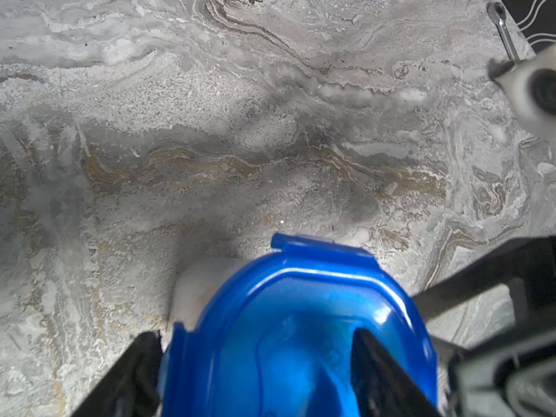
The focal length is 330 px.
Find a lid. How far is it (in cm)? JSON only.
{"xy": [259, 409], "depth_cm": 9.1}
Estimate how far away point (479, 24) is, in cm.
35.7
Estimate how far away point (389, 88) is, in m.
0.300
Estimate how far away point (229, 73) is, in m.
0.254
